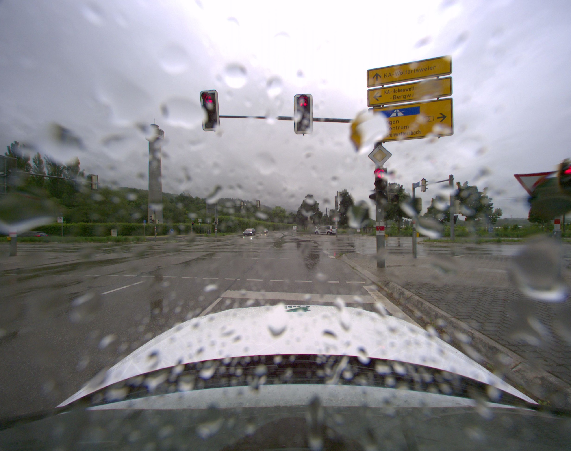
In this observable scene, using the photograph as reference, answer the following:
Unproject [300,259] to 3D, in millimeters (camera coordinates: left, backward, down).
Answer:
(-478, -9699, 1568)

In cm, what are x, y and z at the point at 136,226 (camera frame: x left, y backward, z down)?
(3136, -4366, 55)

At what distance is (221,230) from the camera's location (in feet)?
160

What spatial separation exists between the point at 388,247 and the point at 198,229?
49.7 meters

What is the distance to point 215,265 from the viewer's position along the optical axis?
28.3 ft

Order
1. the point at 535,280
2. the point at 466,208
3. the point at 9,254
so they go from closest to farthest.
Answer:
the point at 535,280
the point at 9,254
the point at 466,208

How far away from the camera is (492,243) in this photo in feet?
53.6

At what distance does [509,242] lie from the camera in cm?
1632

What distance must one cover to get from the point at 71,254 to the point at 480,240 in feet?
95.6

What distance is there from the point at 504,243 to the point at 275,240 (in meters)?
19.2

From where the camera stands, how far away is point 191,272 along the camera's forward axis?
7338mm

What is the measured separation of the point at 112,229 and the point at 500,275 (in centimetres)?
5411

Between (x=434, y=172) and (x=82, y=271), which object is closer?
(x=434, y=172)

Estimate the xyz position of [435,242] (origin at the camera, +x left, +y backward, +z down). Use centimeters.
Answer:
(-1171, -1712, 143)

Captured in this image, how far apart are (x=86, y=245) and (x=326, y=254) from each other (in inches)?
1003

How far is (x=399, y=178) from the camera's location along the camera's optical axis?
7.53 metres

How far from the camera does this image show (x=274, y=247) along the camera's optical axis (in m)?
15.5

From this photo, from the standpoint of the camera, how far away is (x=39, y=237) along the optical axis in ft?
89.2

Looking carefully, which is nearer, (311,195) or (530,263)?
(530,263)

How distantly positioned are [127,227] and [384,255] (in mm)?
49252

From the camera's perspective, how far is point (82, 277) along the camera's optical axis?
22.7 feet

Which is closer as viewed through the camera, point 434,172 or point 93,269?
point 434,172

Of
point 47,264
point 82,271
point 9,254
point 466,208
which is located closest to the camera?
point 82,271
